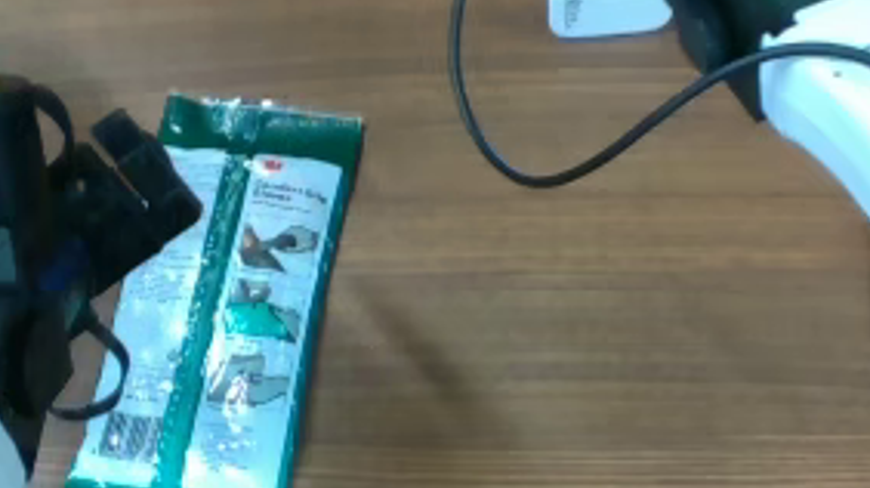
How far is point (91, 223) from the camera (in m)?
0.702
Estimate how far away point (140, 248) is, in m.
0.708
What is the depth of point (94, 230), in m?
0.703
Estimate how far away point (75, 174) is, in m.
0.692
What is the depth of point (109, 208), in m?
0.700
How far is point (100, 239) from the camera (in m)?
0.705
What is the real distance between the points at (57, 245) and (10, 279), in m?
0.073
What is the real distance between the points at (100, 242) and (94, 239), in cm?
0.6
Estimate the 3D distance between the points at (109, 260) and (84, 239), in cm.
2.6
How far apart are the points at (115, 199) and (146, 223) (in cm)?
1.9
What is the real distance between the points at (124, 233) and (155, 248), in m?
0.017
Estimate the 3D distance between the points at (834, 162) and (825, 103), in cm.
2.9
